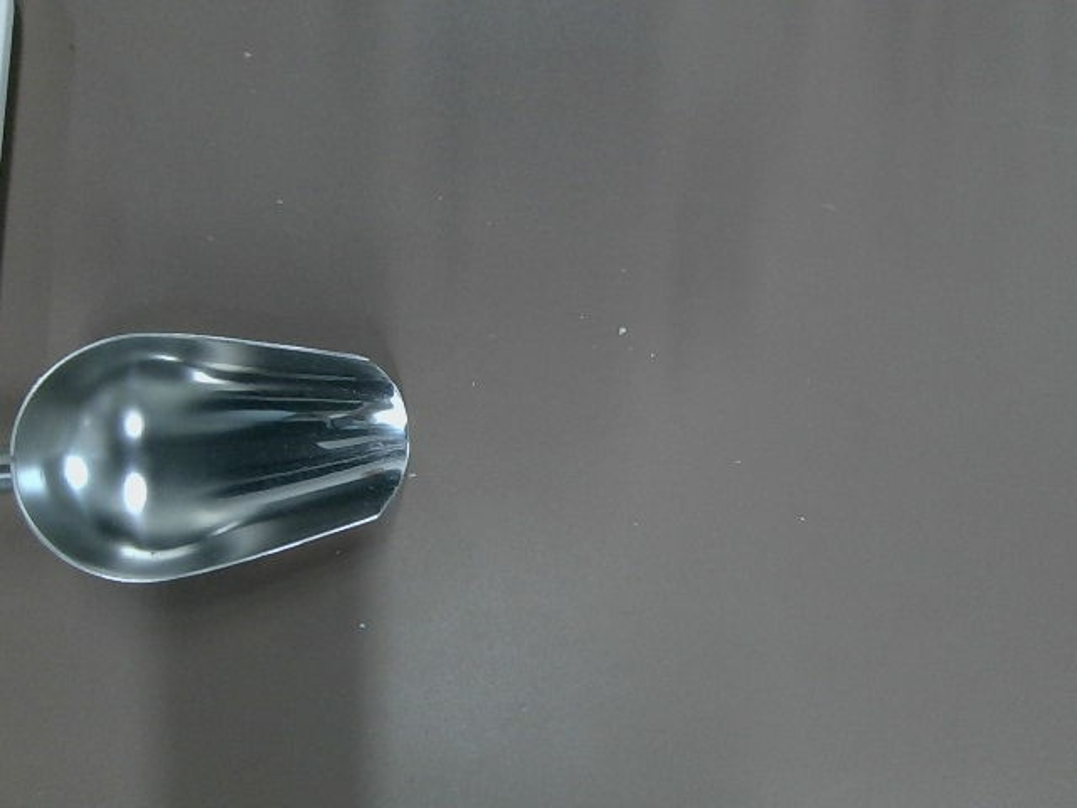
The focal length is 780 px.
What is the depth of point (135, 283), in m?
0.34
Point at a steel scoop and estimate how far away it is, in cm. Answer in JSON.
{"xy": [211, 457], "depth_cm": 32.2}
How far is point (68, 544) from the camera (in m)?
0.30
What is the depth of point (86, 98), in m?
0.33
